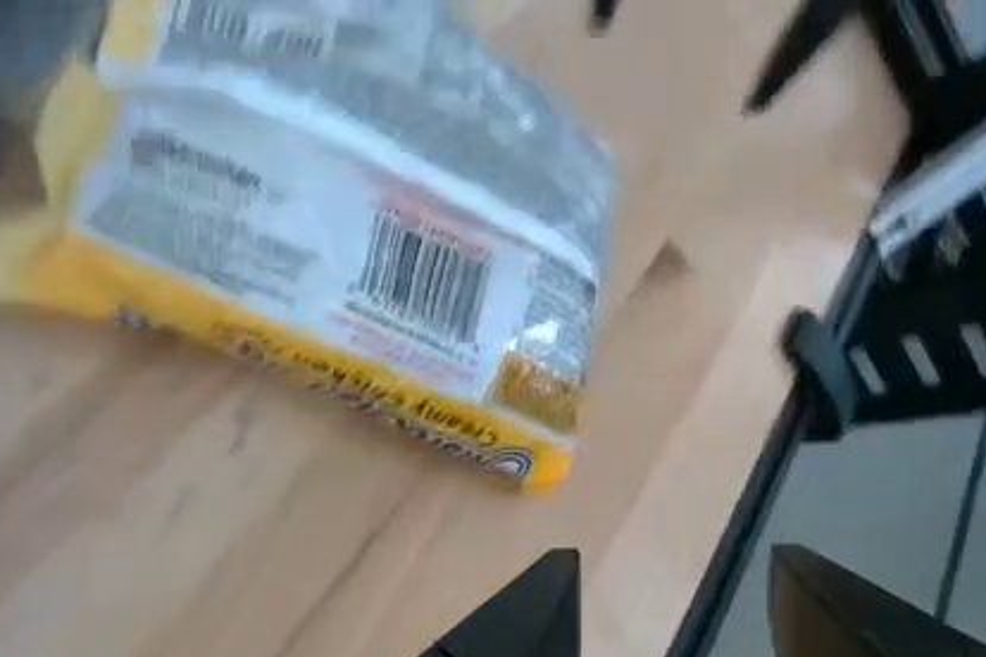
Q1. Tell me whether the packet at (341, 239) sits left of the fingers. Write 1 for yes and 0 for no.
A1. 1

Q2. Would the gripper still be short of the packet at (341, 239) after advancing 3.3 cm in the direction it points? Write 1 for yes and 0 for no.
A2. 1

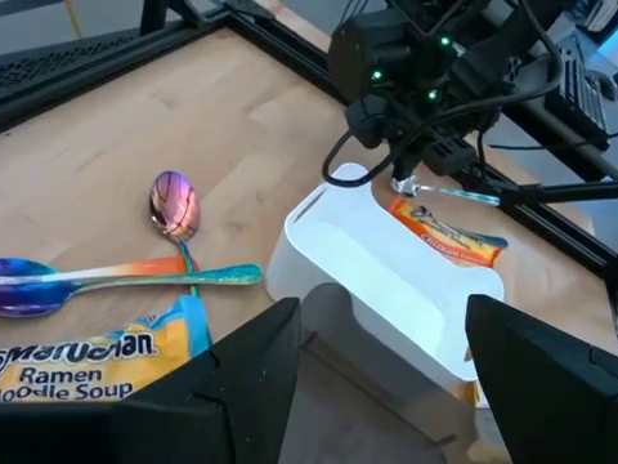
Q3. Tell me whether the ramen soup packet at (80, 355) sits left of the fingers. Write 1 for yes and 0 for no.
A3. 1

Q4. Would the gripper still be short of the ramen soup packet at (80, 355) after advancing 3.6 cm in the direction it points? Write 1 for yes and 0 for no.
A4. 1

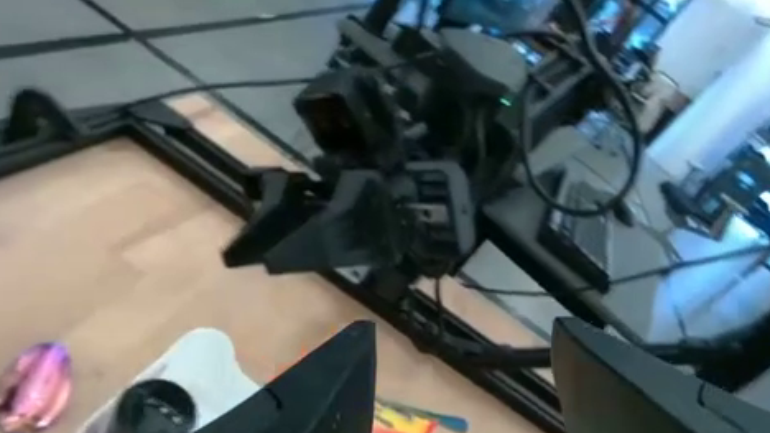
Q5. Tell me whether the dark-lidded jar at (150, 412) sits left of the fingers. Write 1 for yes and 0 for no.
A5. 1

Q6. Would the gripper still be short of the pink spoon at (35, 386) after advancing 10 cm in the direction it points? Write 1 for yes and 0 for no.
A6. 1

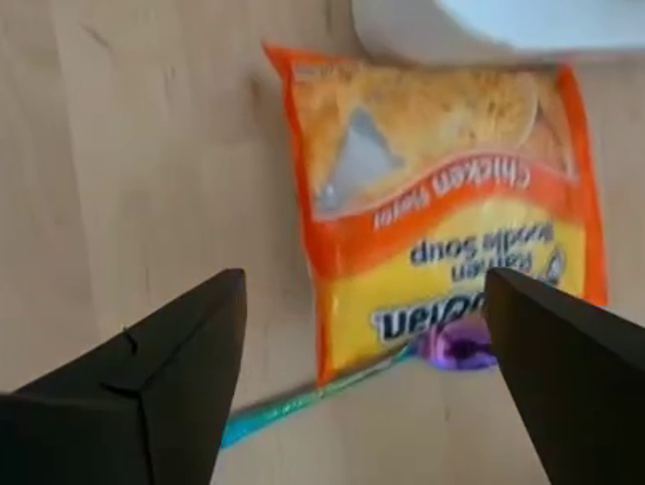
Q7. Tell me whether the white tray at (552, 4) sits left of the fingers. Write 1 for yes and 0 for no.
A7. 0

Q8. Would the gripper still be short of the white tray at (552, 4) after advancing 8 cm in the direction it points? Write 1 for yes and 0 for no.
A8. 1

